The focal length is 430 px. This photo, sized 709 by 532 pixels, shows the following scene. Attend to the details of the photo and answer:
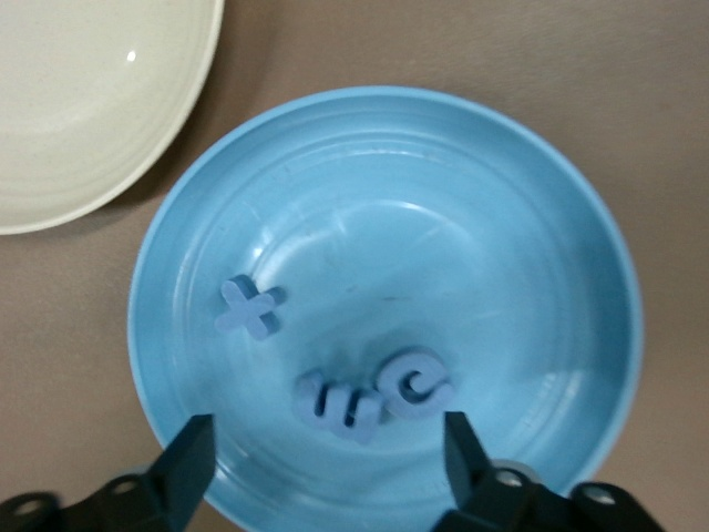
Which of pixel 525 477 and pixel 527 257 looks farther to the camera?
pixel 527 257

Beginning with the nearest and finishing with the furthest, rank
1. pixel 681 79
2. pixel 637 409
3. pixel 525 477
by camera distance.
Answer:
pixel 525 477 < pixel 681 79 < pixel 637 409

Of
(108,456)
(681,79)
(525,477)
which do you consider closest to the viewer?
(525,477)

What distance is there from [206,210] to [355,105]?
2.86 inches

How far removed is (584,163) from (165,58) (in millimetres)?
174

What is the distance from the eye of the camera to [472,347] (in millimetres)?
187

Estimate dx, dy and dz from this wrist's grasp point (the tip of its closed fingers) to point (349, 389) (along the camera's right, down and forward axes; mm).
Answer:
(7, -5, 30)

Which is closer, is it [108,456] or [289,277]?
[289,277]

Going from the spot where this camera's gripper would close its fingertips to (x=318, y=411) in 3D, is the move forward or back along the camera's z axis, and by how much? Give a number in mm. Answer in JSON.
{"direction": "forward", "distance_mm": 33}

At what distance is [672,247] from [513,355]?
80 mm

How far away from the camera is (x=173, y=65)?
0.167m

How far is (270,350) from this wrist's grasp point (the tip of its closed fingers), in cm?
4.7

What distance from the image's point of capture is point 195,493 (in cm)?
13.1

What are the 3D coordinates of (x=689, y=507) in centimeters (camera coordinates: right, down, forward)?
(15.8, 11.3, 20.2)

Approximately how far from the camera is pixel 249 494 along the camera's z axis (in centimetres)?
19.7

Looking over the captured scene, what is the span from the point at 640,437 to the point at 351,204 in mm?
171

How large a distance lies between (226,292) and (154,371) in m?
0.046

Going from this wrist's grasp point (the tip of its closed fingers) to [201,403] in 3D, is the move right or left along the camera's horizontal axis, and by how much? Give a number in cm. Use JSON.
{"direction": "left", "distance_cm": 6.0}

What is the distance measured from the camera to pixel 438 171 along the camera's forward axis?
17.0 centimetres

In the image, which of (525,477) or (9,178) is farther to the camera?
(9,178)

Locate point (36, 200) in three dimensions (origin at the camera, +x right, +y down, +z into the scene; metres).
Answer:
(-0.133, -0.028, 0.176)

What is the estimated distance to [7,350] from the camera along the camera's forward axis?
20.9 centimetres

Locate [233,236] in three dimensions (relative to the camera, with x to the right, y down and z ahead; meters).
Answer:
(-0.052, -0.013, 0.182)

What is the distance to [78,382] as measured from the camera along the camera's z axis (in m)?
0.210

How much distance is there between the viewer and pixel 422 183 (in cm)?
17.3

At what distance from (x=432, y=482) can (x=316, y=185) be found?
14.4 cm

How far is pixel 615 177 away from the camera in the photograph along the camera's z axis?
6.85 inches
